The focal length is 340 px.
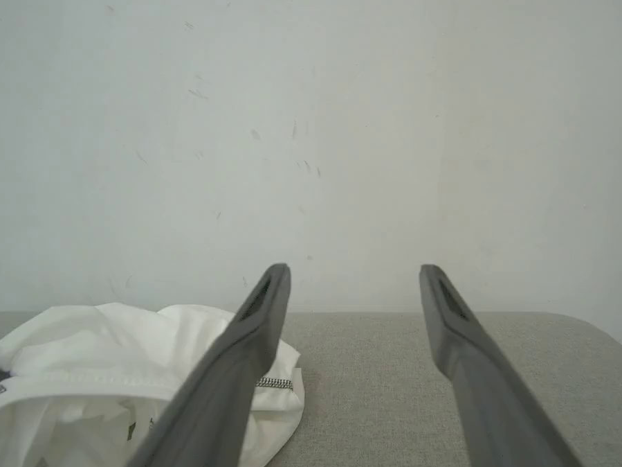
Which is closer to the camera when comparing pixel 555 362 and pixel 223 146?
pixel 555 362

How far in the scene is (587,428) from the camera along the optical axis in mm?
266

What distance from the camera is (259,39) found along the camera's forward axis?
50.6cm

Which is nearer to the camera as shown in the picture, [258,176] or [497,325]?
[497,325]

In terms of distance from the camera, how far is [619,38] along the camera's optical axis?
1.348ft

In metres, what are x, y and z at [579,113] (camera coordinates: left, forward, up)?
(-0.393, 0.449, 0.178)

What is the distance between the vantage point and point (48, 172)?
63.9 cm

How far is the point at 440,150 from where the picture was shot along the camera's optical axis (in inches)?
19.82

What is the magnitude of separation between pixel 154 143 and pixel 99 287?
0.315 metres

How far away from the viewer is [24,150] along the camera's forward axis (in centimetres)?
63.3

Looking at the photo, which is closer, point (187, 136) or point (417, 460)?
point (417, 460)

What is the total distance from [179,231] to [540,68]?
24.81 inches

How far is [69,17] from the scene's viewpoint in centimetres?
54.8

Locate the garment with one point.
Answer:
(90, 350)

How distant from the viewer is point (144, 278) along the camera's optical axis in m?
0.679

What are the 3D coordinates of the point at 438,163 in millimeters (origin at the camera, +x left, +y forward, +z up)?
(-197, 510, 109)

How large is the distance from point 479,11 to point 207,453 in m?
0.569

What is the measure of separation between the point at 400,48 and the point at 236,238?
401 millimetres
